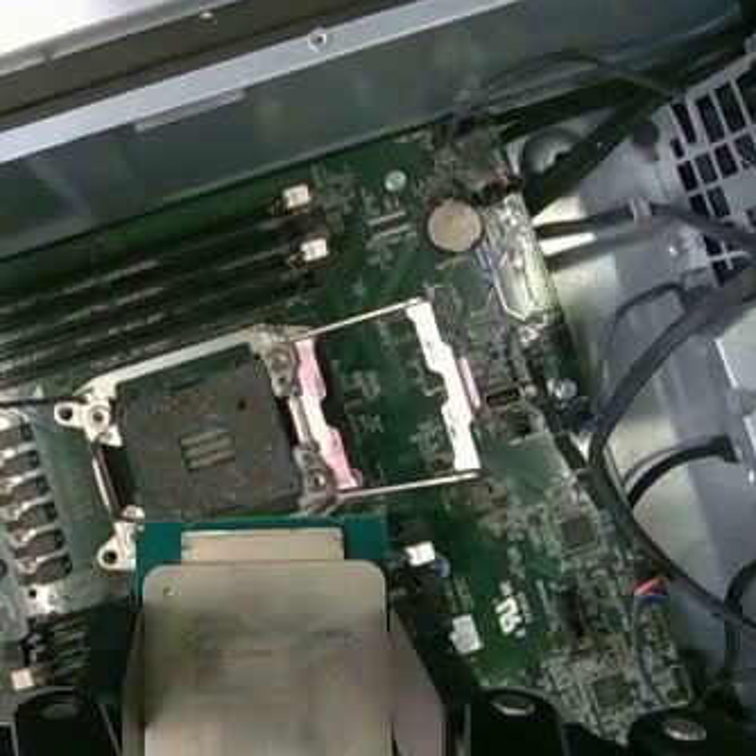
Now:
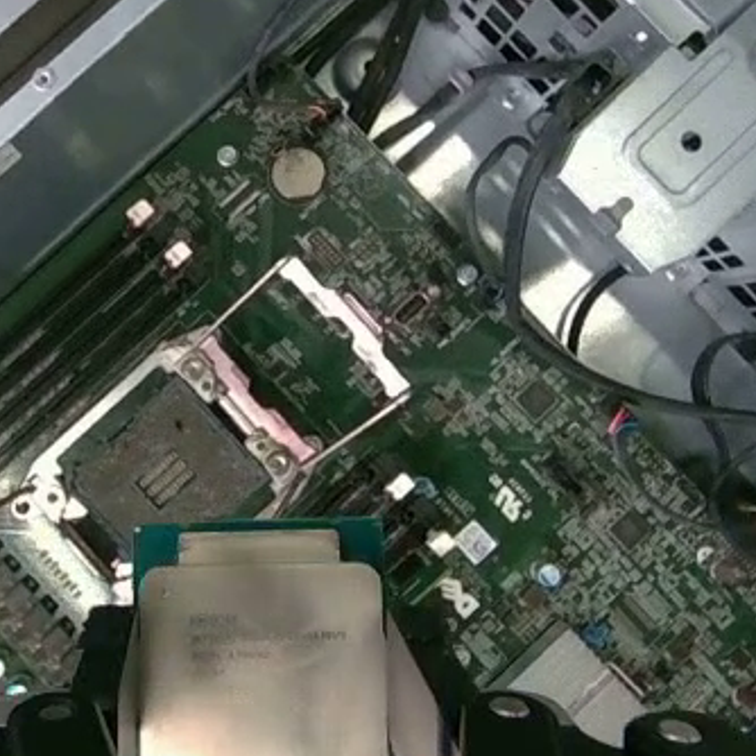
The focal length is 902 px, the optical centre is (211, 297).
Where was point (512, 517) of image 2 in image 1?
[506, 629]
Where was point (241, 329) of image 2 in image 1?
[337, 344]
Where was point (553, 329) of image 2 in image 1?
[621, 475]
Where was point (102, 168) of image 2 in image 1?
[278, 141]
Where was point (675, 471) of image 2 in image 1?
[676, 658]
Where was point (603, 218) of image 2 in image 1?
[739, 397]
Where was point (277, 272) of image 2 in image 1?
[404, 308]
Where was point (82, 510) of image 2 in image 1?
[119, 440]
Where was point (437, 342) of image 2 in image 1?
[511, 439]
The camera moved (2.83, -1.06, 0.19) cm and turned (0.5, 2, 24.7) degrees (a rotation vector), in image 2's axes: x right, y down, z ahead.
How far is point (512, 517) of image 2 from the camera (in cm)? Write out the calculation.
Match in image 1: (506, 629)
Lens distortion: small
Without the rotation = (506, 629) rotated by (-0.5, -2, -24.7) degrees = (585, 488)
Parallax in x = 585 − 512 = 73 px
Pixels from centre = 585 − 211 = 374 px
Depth = (focal length × move right − pixels from centre × move ahead) ÷ parallax = (902 × 2.83 − 374 × 0.19) ÷ 73 = (2552.66 − 71.06) ÷ 73 = 2481.6 ÷ 73 = 34.0 cm
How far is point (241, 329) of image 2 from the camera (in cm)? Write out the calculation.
Match in image 1: (337, 344)
Lens distortion: small
Without the rotation = (337, 344) rotated by (-0.5, -2, -24.7) degrees = (316, 301)
Parallax in x = 316 − 241 = 75 px
Pixels from centre = 316 − 211 = 105 px
Depth = (focal length × move right − pixels from centre × move ahead) ÷ parallax = (902 × 2.83 − 105 × 0.19) ÷ 75 = (2552.66 − 19.95) ÷ 75 = 2532.71 ÷ 75 = 33.8 cm
